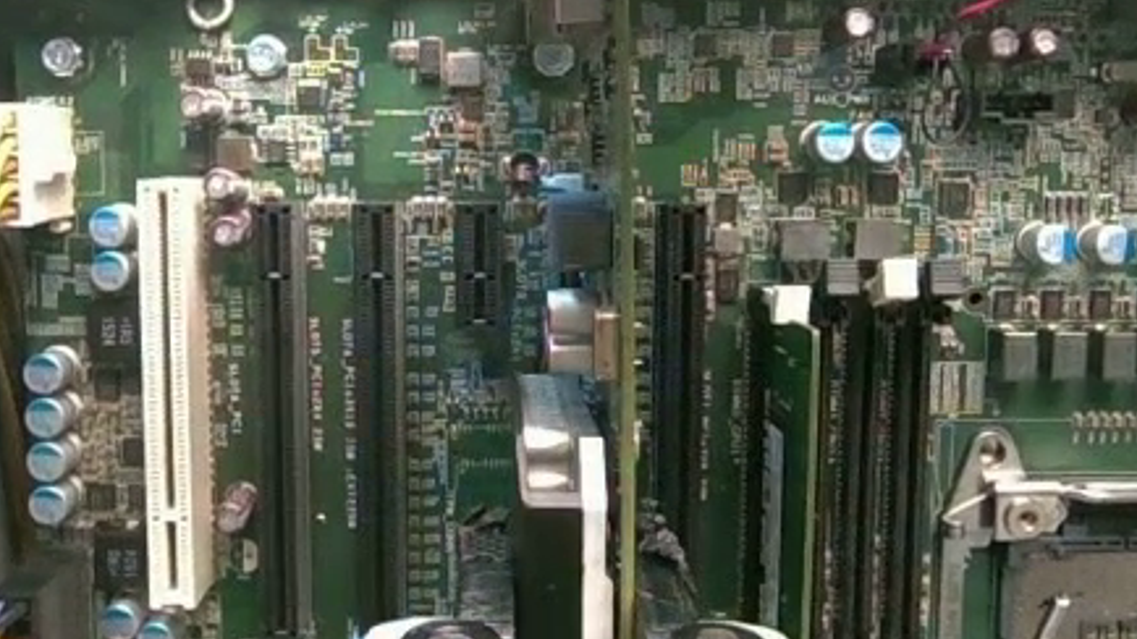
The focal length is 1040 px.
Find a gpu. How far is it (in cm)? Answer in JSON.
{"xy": [564, 519], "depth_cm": 12.9}
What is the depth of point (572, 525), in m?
0.129
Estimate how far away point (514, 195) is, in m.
0.212
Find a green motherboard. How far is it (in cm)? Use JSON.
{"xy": [389, 100], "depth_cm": 21.1}
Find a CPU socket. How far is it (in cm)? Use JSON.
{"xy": [1106, 608], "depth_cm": 21.8}
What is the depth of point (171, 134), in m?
0.211
